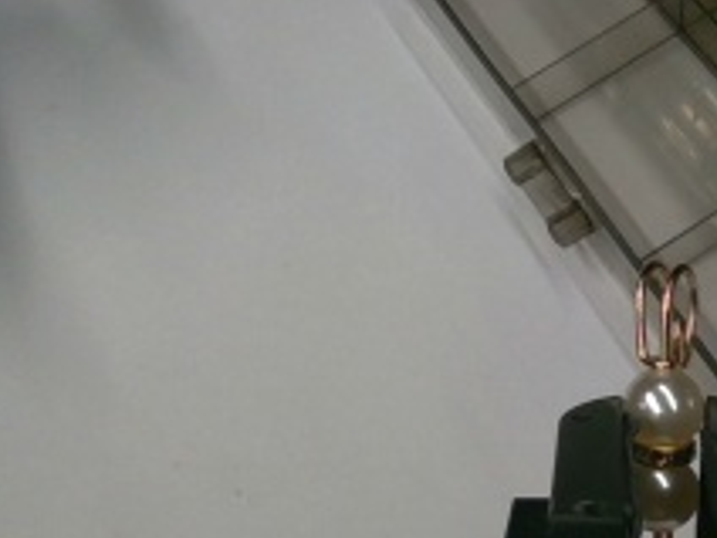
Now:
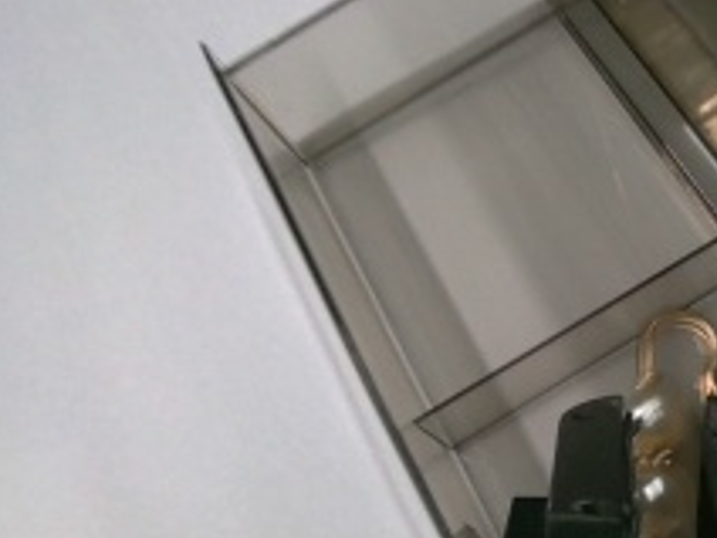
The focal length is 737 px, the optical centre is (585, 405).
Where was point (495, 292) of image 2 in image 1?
[537, 54]
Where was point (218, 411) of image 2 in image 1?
[379, 127]
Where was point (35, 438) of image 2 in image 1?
[269, 151]
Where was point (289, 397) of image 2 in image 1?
[421, 116]
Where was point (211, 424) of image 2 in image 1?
[376, 134]
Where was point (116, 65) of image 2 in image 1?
out of view
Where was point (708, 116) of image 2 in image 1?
out of view
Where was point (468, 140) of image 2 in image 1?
out of view
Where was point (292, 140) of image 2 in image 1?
out of view
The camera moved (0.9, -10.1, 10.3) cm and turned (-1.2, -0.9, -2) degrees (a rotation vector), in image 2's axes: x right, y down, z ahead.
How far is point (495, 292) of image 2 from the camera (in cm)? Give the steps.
Match in image 1: (537, 54)
Lens distortion: small
With the camera's turn undone = (537, 54) rotated by (1.2, 0.9, 2) degrees = (561, 34)
Parallax in y = 34 − 292 = -258 px
Pixels from centre = 34 − 405 = -371 px
Depth = (focal length × move down − pixels from centre × move ahead) / parallax = (737 × (-10.1) − (-371) × 10.3) / (-258) = (-7443.7 − (-3821.3)) / (-258) = -3622.4 / (-258) = 14.0 cm
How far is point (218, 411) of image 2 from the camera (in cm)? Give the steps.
Match in image 1: (379, 127)
Lens distortion: small
With the camera's turn undone = (379, 127) rotated by (1.2, 0.9, 2) degrees = (400, 104)
Parallax in y = 104 − 411 = -307 px
Pixels from centre = 104 − 405 = -301 px
Depth = (focal length × move down − pixels from centre × move ahead) / parallax = (737 × (-10.1) − (-301) × 10.3) / (-307) = (-7443.7 − (-3100.3)) / (-307) = -4343.4 / (-307) = 14.1 cm
